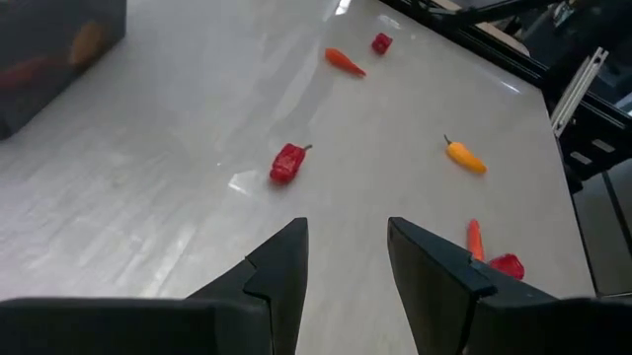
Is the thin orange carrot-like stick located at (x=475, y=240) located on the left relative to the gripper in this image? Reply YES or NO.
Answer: NO
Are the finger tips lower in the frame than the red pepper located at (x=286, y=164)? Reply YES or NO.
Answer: YES
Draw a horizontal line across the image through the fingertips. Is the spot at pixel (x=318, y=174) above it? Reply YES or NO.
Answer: YES
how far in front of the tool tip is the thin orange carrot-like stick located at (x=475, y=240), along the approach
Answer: around 18 centimetres
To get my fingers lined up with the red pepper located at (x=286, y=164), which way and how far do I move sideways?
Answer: 4 centimetres to the left
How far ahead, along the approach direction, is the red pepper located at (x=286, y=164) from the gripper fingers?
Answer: around 16 centimetres
